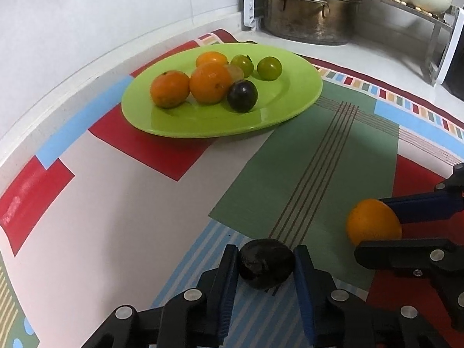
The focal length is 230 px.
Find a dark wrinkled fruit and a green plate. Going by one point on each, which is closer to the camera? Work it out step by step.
Dark wrinkled fruit: pixel (267, 262), depth ~ 10.6 cm
Green plate: pixel (286, 97), depth ~ 21.3 cm
Depths: 10.6 < 21.3
Closer: dark wrinkled fruit
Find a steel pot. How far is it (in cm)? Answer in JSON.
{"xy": [301, 13], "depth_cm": 31.4}
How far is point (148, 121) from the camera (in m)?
0.177
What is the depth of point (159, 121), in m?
0.180
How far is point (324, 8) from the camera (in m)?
0.297
